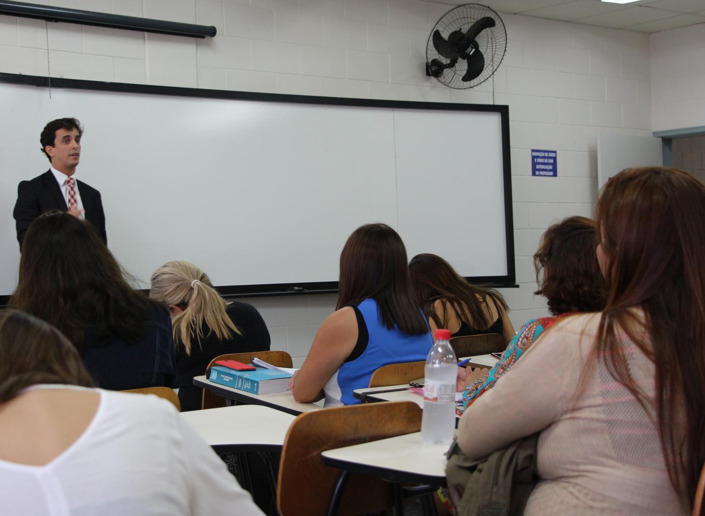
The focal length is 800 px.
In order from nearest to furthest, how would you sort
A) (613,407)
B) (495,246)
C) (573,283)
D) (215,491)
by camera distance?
(215,491) → (613,407) → (573,283) → (495,246)

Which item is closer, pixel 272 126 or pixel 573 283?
pixel 573 283

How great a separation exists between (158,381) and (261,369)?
1.84 ft

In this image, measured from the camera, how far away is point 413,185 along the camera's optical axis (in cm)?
542

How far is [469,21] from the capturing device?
546 centimetres

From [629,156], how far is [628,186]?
5147 mm

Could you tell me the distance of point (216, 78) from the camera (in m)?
4.80

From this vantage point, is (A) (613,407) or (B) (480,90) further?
(B) (480,90)

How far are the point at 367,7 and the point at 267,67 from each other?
0.87 meters

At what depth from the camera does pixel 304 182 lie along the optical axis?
502 centimetres

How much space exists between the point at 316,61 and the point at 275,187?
34.9 inches

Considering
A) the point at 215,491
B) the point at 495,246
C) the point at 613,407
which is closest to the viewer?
the point at 215,491

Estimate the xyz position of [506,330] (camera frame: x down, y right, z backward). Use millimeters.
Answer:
(334, 705, -3667)

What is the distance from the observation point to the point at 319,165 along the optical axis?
5066mm

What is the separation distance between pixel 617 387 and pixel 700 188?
0.40 meters

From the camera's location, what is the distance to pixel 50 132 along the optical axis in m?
4.21

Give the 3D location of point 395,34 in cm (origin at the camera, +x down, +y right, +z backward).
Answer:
(-151, 29, -543)

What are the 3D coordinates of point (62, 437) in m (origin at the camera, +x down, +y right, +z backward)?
(0.22, -0.36, -0.99)

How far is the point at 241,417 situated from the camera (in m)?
2.23

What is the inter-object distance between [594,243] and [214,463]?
149 centimetres

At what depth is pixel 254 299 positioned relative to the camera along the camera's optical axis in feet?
16.2

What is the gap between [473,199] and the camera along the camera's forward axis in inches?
222
